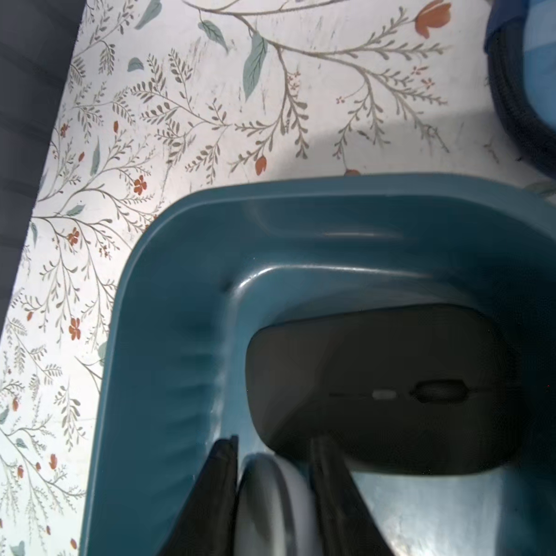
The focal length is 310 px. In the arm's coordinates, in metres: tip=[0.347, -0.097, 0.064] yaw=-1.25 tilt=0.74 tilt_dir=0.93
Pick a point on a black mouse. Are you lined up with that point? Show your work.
Black mouse: pixel (401, 381)
Going straight down, the gripper lands at: (312, 418)
Offset right in the image ≈ 0.035 m
Offset up in the image ≈ 0.017 m
Image right, in the arm's axes = (cos(yaw), sin(yaw)) = (cos(-1.25), sin(-1.25)) = (0.315, -0.949)
Image up, in the arm's axes = (-sin(yaw), cos(yaw)) = (0.949, 0.315)
Move = offset right × image right + offset up × image up = 0.035 × (0.315, -0.949) + 0.017 × (0.949, 0.315) = (0.027, -0.028) m
New position = tip + move = (0.347, -0.097) + (0.027, -0.028) = (0.374, -0.125) m
Length of the move = √(0.027² + (-0.028)²) = 0.039 m
Lined up (within 0.02 m)? 0.039 ≥ 0.02, so no
